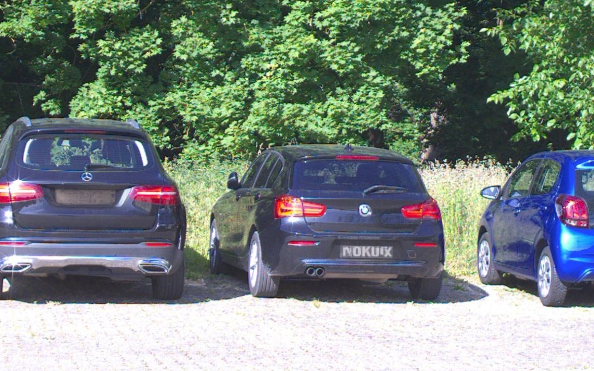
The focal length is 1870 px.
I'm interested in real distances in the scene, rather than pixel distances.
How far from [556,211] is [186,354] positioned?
5385 mm

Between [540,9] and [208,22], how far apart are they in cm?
929

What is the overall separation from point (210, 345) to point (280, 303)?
306cm

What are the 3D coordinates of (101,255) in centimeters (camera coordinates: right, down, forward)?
(-168, 60, 1604)

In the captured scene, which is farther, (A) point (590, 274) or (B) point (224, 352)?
(A) point (590, 274)

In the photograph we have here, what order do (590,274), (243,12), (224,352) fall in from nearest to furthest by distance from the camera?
1. (224,352)
2. (590,274)
3. (243,12)

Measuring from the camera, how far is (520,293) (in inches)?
739

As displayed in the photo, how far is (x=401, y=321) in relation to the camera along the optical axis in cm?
1581

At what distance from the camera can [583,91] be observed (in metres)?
30.8

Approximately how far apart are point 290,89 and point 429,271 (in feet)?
42.5

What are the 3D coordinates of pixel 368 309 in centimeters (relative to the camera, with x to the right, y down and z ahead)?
(63, 109, 1657)

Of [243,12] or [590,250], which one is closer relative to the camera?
[590,250]

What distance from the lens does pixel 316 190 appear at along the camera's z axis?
16856 mm

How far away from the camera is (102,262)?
53.1 ft

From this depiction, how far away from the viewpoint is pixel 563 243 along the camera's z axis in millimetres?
17821

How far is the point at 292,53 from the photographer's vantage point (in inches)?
1173

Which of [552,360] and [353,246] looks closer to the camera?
[552,360]

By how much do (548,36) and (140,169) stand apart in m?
15.4

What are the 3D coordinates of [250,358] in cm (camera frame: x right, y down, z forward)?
(-33, 120, 1314)

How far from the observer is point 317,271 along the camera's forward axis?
55.2 feet

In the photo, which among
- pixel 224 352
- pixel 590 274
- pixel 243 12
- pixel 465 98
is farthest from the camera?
pixel 465 98

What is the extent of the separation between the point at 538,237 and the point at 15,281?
5178 mm

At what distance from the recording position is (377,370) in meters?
12.6
